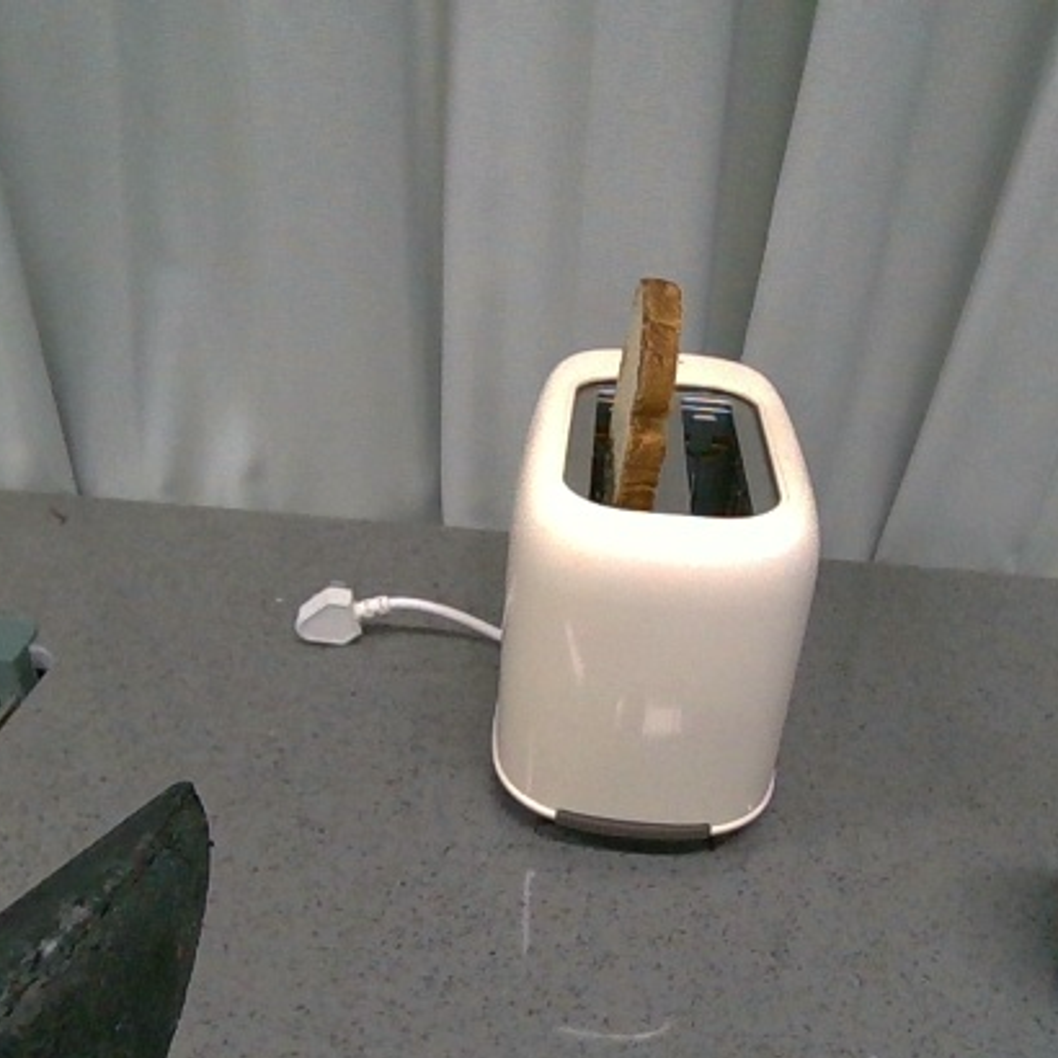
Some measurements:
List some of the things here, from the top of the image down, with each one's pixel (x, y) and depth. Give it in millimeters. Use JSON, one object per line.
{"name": "bread slice", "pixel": [646, 390], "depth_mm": 393}
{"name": "white toaster", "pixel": [648, 659], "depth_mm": 419}

